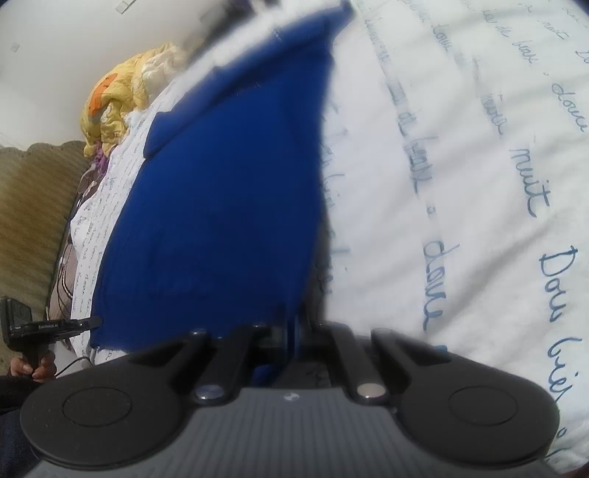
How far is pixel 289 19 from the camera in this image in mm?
463

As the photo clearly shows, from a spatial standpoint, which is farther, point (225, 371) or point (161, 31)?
point (161, 31)

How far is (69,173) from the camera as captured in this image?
52.13 inches

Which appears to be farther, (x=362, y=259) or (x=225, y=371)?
(x=362, y=259)

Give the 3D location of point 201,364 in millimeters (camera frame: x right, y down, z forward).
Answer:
(-28, 35, 75)

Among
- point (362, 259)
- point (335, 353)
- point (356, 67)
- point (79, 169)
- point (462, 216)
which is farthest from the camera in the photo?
point (79, 169)

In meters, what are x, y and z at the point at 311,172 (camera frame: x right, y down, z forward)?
(0.016, -0.066, 0.225)

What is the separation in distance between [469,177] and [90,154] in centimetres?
148.4

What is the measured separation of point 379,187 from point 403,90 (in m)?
0.107

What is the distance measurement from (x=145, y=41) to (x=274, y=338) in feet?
8.453

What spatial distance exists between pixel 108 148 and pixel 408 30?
1264 millimetres

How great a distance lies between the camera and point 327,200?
21.1 cm

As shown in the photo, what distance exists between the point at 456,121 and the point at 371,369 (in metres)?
0.196

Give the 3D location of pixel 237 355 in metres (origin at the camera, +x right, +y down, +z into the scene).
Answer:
(-0.016, 0.030, 0.074)

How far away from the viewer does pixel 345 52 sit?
27.1 cm

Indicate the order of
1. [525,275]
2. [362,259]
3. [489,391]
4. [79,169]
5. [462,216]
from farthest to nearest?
[79,169], [362,259], [462,216], [525,275], [489,391]

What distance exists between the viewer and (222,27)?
2.356ft

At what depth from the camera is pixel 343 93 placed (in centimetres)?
24.3

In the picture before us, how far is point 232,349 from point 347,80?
0.280 m

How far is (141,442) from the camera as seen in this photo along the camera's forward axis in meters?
0.036

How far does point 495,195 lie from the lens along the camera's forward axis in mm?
136

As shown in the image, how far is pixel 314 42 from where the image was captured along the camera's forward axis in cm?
31.0

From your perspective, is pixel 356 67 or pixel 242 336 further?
pixel 356 67
